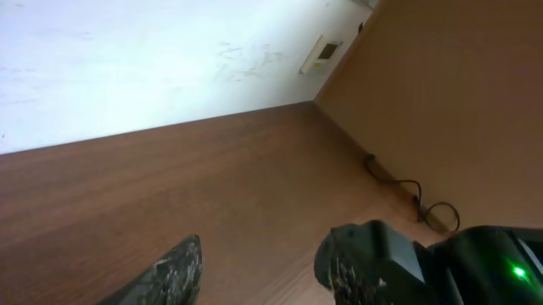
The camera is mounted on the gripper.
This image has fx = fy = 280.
| the surface at <74, 223> distance from lens | 38 centimetres |
| d(the surface at <438, 151>, the surface at <74, 223>) | 95 centimetres |
| the surface at <192, 19> distance from lens | 45 centimetres |
| farther-by the surface at <438, 151> vs the surface at <194, 151> | 28 centimetres |
| the surface at <194, 151> → the surface at <410, 144> length | 71 centimetres |
